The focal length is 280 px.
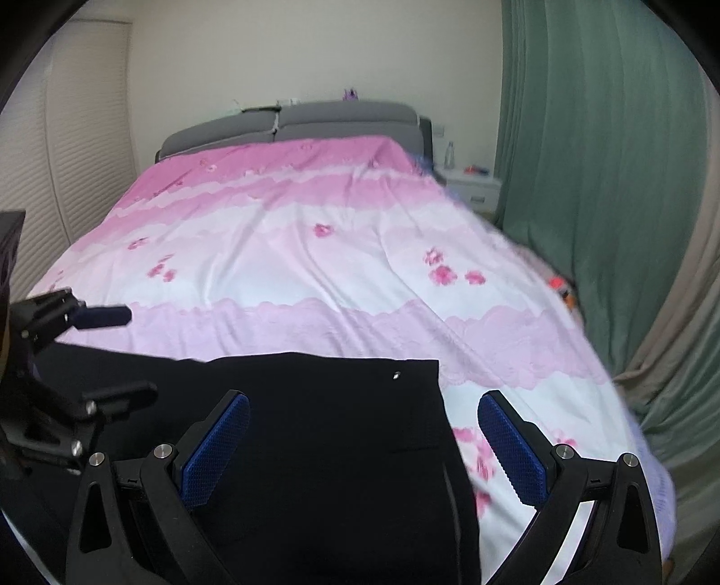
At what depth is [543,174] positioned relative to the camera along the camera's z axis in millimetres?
1136

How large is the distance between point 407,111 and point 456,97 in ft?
1.425

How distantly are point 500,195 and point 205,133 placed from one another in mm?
2018

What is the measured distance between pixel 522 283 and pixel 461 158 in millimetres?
1762

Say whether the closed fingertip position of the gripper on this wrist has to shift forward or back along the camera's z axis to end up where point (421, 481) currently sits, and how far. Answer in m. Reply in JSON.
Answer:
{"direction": "forward", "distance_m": 0.093}

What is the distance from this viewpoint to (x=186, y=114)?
4.420ft

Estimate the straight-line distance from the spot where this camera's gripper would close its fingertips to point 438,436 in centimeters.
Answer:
17.2

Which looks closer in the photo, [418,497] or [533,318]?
[418,497]

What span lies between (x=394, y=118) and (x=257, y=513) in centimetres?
184.9

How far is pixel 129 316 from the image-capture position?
17.3cm

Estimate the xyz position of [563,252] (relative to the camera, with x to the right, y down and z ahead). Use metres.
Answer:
(1.051, -0.299, 1.146)

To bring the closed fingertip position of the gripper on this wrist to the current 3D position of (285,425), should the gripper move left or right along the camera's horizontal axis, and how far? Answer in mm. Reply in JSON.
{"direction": "left", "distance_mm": 84}

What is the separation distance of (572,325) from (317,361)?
420 mm

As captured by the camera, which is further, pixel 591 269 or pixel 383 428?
pixel 591 269

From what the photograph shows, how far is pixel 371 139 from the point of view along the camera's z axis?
3.786 ft

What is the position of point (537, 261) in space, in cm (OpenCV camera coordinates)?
(96.7, -26.4, 129.5)

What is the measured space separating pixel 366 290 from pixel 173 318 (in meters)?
0.317

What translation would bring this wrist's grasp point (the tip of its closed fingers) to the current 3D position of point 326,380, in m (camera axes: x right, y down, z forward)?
(-0.043, 0.045, 0.179)

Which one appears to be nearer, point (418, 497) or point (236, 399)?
point (236, 399)

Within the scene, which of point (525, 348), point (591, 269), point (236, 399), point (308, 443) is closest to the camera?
point (236, 399)

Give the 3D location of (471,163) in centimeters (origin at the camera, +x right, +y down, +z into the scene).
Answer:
(82.1, -110.2, 175.7)

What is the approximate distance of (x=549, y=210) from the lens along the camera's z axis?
1.175m

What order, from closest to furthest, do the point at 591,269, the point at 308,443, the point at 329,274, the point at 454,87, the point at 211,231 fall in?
1. the point at 308,443
2. the point at 329,274
3. the point at 211,231
4. the point at 591,269
5. the point at 454,87

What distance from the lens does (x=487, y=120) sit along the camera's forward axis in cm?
151.1

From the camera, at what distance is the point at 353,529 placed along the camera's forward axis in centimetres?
19.2

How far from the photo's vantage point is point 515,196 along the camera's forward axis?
4.696ft

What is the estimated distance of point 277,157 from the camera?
3.481ft
